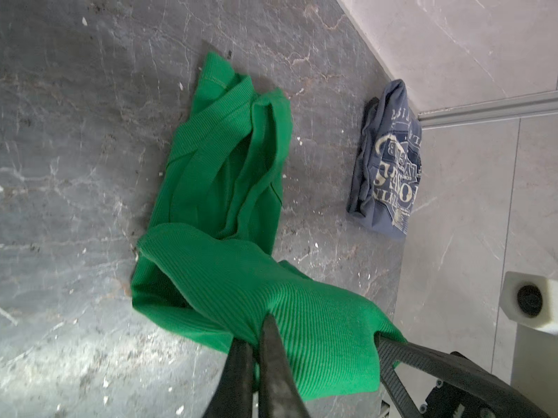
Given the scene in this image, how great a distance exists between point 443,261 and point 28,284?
758mm

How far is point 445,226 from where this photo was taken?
0.639 m

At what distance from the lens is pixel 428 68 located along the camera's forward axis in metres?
0.513

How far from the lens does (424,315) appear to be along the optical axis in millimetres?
652

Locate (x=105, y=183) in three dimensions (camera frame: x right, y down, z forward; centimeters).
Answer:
(-13.2, -1.8, 16.6)

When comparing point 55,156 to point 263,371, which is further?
point 55,156

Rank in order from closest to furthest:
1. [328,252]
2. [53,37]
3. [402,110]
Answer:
1. [53,37]
2. [328,252]
3. [402,110]

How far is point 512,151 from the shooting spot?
57.3 centimetres

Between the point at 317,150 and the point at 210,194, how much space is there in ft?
0.622

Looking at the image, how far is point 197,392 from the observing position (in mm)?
238

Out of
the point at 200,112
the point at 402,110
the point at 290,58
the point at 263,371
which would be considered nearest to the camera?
the point at 263,371

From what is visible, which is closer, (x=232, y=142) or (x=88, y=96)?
(x=88, y=96)

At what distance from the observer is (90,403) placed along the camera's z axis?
0.171m

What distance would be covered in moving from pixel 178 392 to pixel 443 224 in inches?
26.49

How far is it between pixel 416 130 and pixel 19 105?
619 millimetres

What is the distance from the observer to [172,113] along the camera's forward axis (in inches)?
7.75

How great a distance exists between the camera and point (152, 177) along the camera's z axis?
0.190 metres

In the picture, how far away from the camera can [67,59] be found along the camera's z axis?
144 millimetres

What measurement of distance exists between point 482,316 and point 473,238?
0.164 metres

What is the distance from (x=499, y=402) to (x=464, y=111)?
2.162 feet

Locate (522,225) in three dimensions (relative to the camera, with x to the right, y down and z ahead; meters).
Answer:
(0.514, 0.032, 0.554)

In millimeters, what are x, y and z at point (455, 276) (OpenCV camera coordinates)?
(422, 152, 617)

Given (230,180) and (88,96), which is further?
(230,180)
